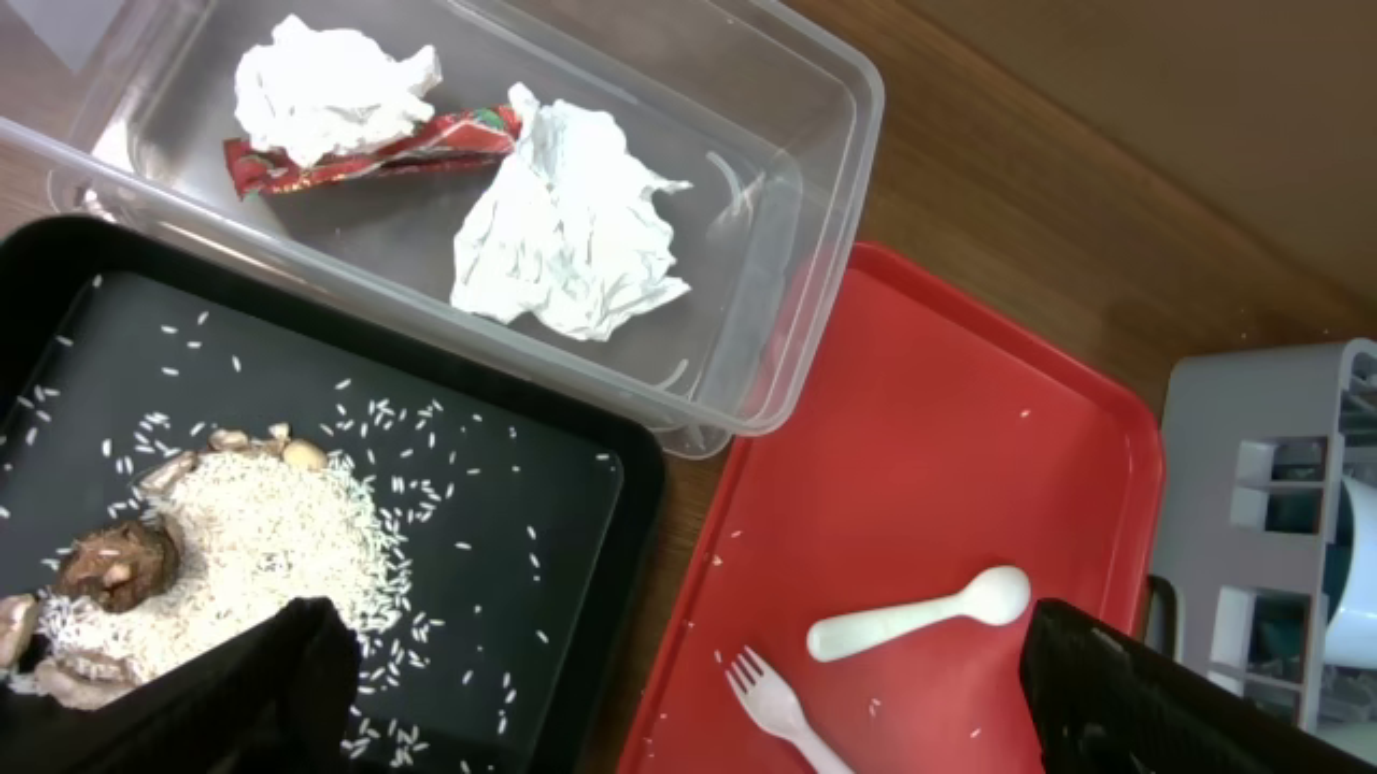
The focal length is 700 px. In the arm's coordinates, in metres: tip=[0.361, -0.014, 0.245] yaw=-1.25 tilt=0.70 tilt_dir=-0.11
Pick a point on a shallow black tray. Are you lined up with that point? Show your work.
Shallow black tray: at (564, 547)
Going straight down, the gripper lands at: (508, 541)
Gap right in the image: about 0.027 m
Gap up in the image: about -0.003 m
Image right, in the arm's axes = (cos(yaw), sin(yaw)) = (cos(-1.25), sin(-1.25)) = (0.315, -0.949)
Image up, in the arm's axes = (-sin(yaw), cos(yaw)) = (0.949, 0.315)
Move = gap right * image right + gap up * image up = 0.027 * (0.315, -0.949) + (-0.003) * (0.949, 0.315) = (0.006, -0.027) m
Goal = tip + move = (0.361, -0.014) + (0.006, -0.027) = (0.367, -0.041) m
Length of the move = sqrt(0.006^2 + (-0.027)^2) = 0.028 m
Lined up (within 0.02 m)? 0.028 >= 0.02, so no
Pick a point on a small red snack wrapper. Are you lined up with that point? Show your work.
Small red snack wrapper: at (379, 147)
Going straight down, the gripper lands at: (508, 541)
Gap right in the image: about -0.069 m
Gap up in the image: about 0.173 m
Image right, in the arm's axes = (cos(yaw), sin(yaw)) = (cos(-1.25), sin(-1.25)) = (0.315, -0.949)
Image up, in the arm's axes = (-sin(yaw), cos(yaw)) = (0.949, 0.315)
Move = gap right * image right + gap up * image up = -0.069 * (0.315, -0.949) + 0.173 * (0.949, 0.315) = (0.142, 0.120) m
Goal = tip + move = (0.361, -0.014) + (0.142, 0.120) = (0.503, 0.106) m
Length of the move = sqrt(0.142^2 + 0.120^2) = 0.186 m
Lined up (within 0.02 m)? 0.186 >= 0.02, so no
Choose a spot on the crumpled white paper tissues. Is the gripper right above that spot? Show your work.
Crumpled white paper tissues: at (564, 226)
Going straight down, the gripper lands at: (508, 541)
Gap right in the image: about 0.016 m
Gap up in the image: about 0.154 m
Image right, in the arm's axes = (cos(yaw), sin(yaw)) = (cos(-1.25), sin(-1.25)) = (0.315, -0.949)
Image up, in the arm's axes = (-sin(yaw), cos(yaw)) = (0.949, 0.315)
Move = gap right * image right + gap up * image up = 0.016 * (0.315, -0.949) + 0.154 * (0.949, 0.315) = (0.151, 0.033) m
Goal = tip + move = (0.361, -0.014) + (0.151, 0.033) = (0.512, 0.019) m
Length of the move = sqrt(0.151^2 + 0.033^2) = 0.155 m
Lined up (within 0.02 m)? 0.155 >= 0.02, so no
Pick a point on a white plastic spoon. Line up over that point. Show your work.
White plastic spoon: at (915, 620)
Going straight down, the gripper lands at: (508, 541)
Gap right in the image: about 0.224 m
Gap up in the image: about -0.044 m
Image right, in the arm's axes = (cos(yaw), sin(yaw)) = (cos(-1.25), sin(-1.25)) = (0.315, -0.949)
Image up, in the arm's axes = (-sin(yaw), cos(yaw)) = (0.949, 0.315)
Move = gap right * image right + gap up * image up = 0.224 * (0.315, -0.949) + (-0.044) * (0.949, 0.315) = (0.029, -0.226) m
Goal = tip + move = (0.361, -0.014) + (0.029, -0.226) = (0.390, -0.240) m
Length of the move = sqrt(0.029^2 + (-0.226)^2) = 0.228 m
Lined up before the move (within 0.02 m)? 0.228 >= 0.02, so no
